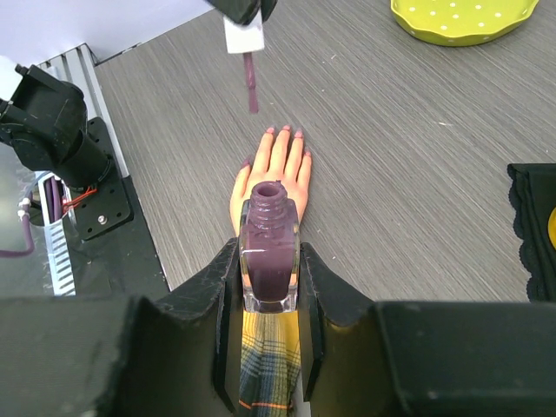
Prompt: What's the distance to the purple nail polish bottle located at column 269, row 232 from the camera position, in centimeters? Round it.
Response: Close to 11cm.

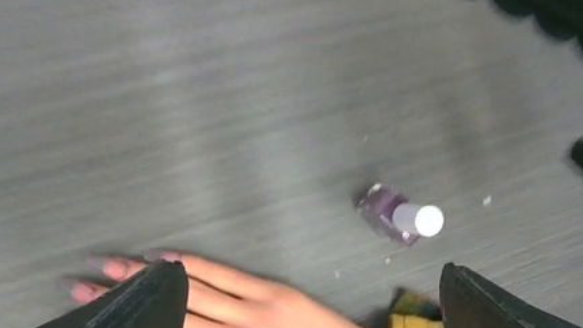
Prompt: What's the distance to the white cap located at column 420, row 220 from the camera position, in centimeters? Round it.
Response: Close to 27cm.

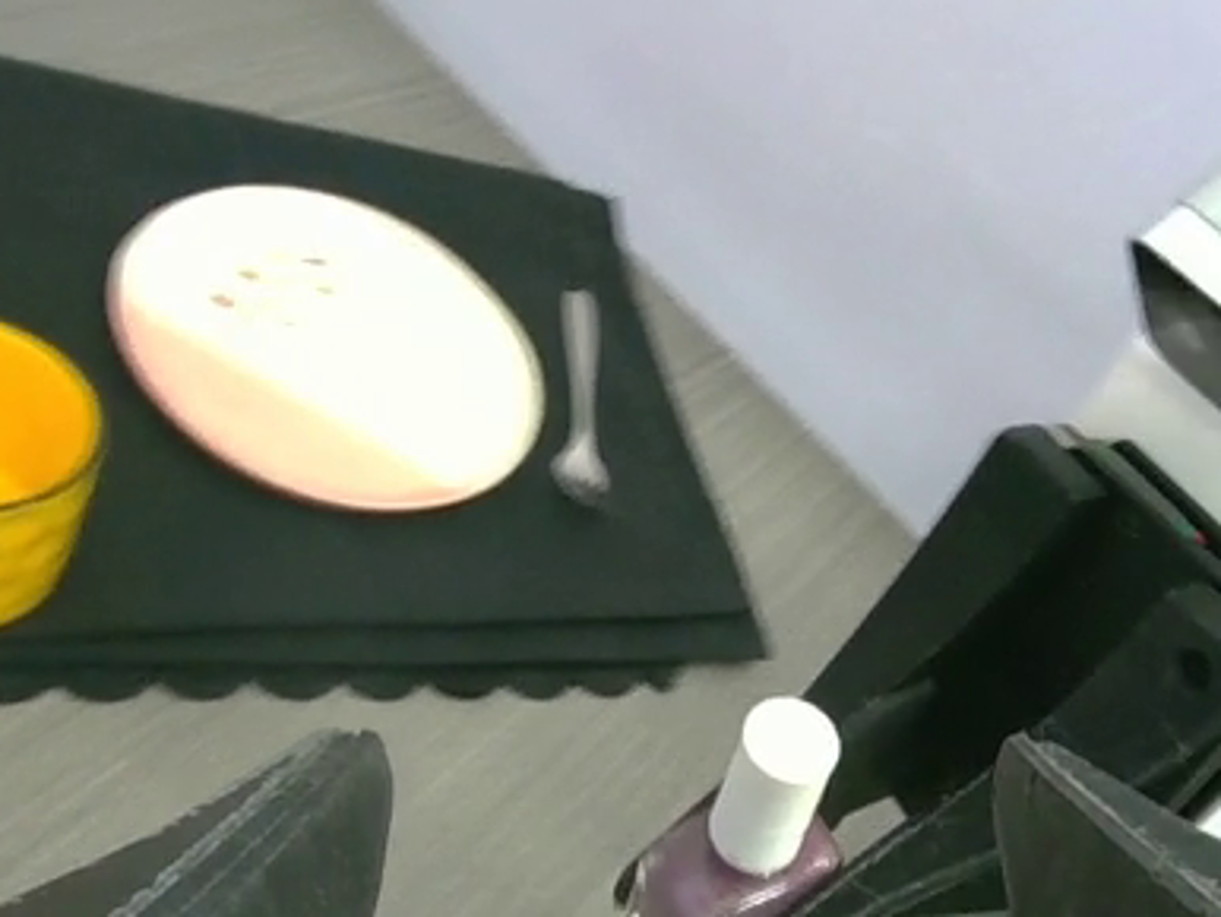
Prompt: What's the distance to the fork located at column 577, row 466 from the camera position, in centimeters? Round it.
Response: Close to 66cm.

